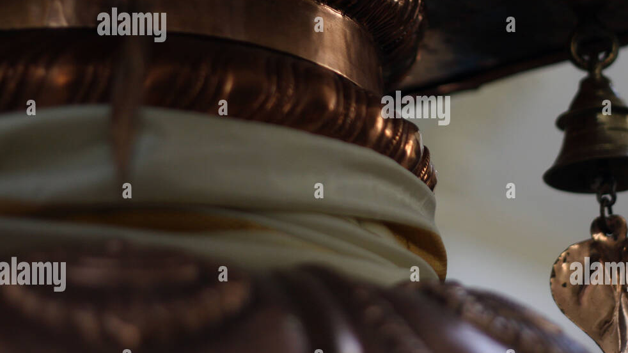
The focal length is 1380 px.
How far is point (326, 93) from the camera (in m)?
0.371
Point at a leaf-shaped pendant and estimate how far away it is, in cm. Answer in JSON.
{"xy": [612, 286], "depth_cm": 48.6}
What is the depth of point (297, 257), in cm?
35.0
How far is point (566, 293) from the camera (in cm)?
49.0
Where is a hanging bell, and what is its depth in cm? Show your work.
Pixel: (599, 138)
Edge pixels: (574, 39), (596, 191)
Apparent span = √((596 − 574)² + (191 − 39)²) = 154 px
Physical span ≈ 5.4 cm
Distance = focal length × physical span / apparent span = 1380 × 5.4 / 154 = 48.4 cm
